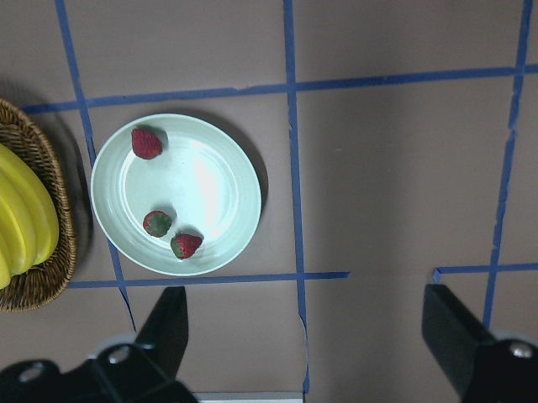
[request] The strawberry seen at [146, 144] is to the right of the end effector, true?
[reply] no
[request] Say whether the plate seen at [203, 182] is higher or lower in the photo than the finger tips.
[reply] higher
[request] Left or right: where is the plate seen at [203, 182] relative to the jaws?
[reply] left
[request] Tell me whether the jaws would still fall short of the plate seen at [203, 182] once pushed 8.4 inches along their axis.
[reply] yes
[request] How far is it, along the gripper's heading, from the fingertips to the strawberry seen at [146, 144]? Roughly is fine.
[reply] ~11 inches
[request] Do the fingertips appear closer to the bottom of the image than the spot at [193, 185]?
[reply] yes
